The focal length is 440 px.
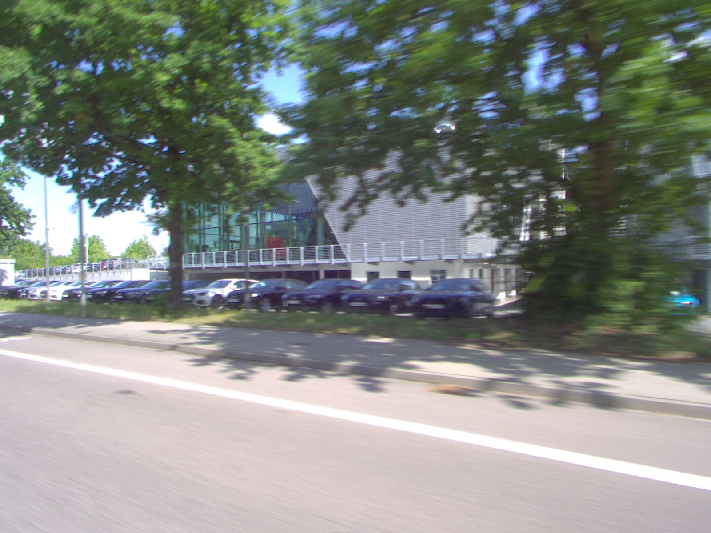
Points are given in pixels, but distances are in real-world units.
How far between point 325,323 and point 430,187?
17.7ft

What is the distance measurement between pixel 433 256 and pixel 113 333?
20282 millimetres

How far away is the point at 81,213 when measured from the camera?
1545 centimetres

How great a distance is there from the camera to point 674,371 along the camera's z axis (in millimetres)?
6417

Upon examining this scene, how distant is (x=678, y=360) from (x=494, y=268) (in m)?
29.7

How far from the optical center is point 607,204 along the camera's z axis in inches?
362

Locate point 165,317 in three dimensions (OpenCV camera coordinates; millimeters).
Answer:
(-6172, 1586, 13970)

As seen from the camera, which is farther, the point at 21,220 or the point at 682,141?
the point at 21,220

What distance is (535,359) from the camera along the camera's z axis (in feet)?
23.7

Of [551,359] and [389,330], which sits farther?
[389,330]

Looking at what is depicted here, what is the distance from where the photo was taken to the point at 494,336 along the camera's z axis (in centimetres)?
906

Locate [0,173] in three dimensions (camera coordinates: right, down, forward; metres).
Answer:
(-20.66, -5.20, 24.74)

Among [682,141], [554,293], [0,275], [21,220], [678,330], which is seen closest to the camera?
[682,141]

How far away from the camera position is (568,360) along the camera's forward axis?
7128mm

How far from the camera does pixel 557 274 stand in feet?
28.8

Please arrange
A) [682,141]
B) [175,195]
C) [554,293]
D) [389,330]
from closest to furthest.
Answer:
[682,141]
[554,293]
[389,330]
[175,195]

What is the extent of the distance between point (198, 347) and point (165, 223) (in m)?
7.14

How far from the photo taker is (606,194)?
9042mm

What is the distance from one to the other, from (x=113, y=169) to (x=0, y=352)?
7.96m

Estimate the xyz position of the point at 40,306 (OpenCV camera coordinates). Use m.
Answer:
(-13.63, 1.66, 18.37)

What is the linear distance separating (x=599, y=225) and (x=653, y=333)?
212 cm

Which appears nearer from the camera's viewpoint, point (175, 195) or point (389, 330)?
point (389, 330)

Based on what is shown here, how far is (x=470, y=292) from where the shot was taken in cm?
1347
